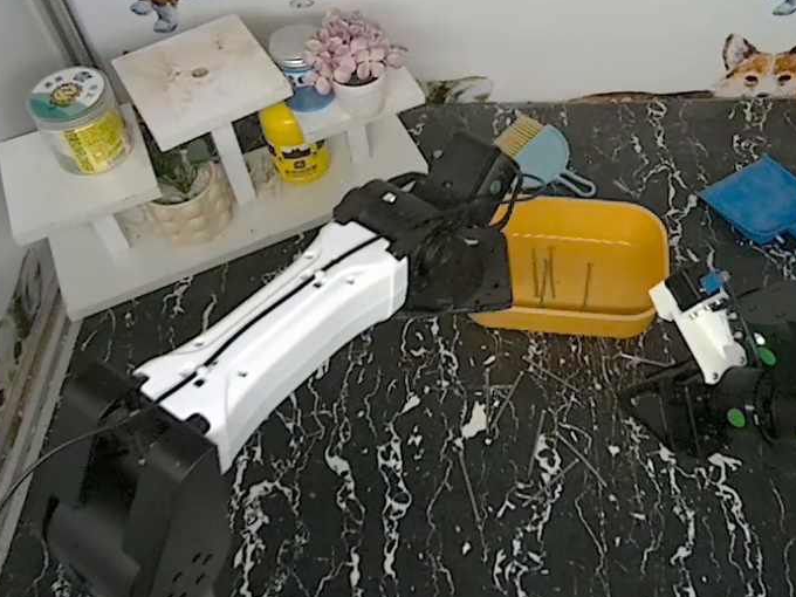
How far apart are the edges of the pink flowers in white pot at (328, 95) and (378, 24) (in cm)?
9.4
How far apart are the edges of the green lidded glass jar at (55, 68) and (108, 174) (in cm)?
12.3
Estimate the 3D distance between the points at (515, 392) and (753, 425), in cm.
34.0
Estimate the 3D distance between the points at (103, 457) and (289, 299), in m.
0.135
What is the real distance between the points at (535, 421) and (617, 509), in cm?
12.3
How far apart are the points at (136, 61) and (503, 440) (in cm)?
57.9
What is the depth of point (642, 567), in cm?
84.4
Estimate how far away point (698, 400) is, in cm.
69.2
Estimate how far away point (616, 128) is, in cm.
122.5
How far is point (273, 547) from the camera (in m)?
0.858
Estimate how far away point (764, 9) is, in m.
1.165
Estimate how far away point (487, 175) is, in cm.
68.5
